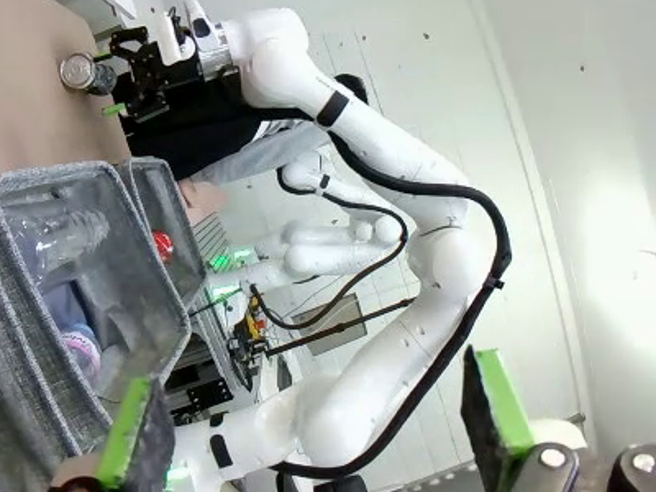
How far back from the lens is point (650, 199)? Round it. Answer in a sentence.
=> In camera coordinates, point (650, 199) has a depth of 3.0 m.
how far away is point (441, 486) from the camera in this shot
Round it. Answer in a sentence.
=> The distance from the camera to point (441, 486) comes out to 3.7 m.
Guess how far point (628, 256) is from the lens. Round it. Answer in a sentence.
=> Point (628, 256) has a depth from the camera of 3.3 m.
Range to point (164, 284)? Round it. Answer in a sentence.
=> The distance from the camera to point (164, 284) is 0.7 m.
